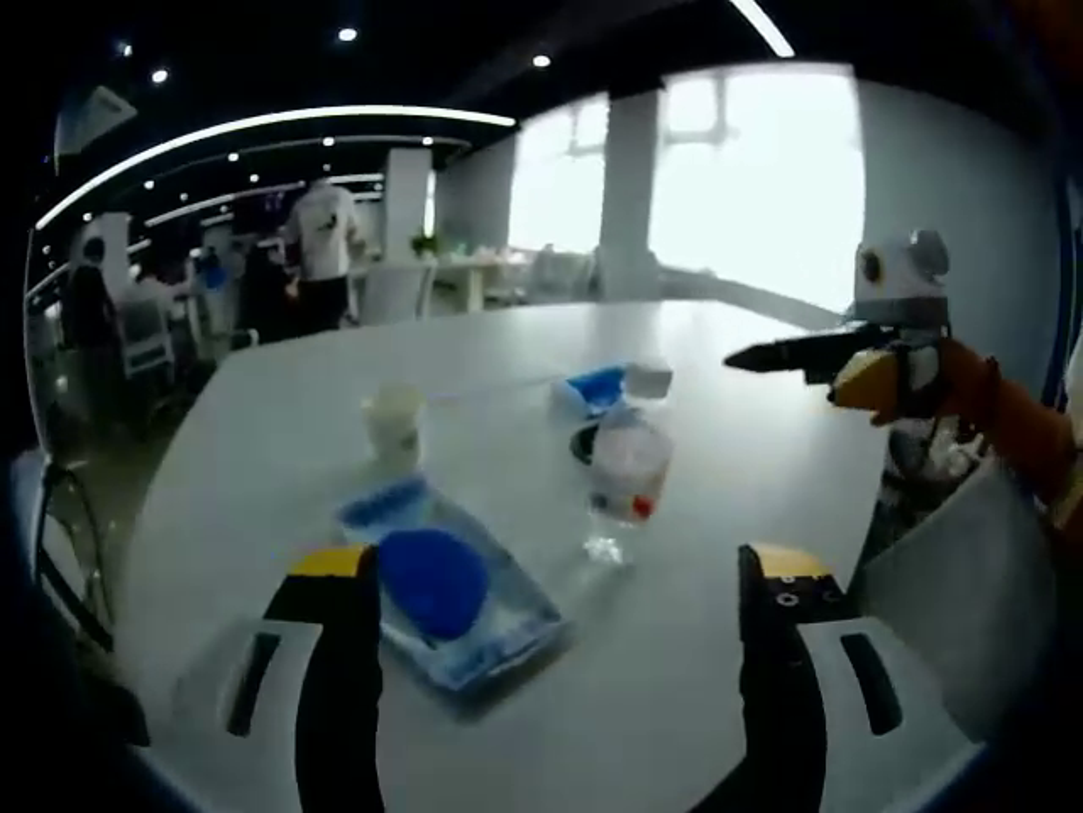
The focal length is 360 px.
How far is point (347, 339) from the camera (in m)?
0.828
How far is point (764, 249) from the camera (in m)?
1.965
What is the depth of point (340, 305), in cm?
205.1
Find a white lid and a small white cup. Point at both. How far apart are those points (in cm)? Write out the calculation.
White lid: at (648, 380), depth ≈ 21.9 cm
Small white cup: at (384, 427), depth ≈ 33.6 cm
Offset across the image ≈ 23.5 cm
Depth offset = 33.6 - 21.9 = 11.7 cm
Straight-line distance = sqrt(offset across the image^2 + depth offset^2) = sqrt(23.5^2 + 11.7^2) = 26.3 cm
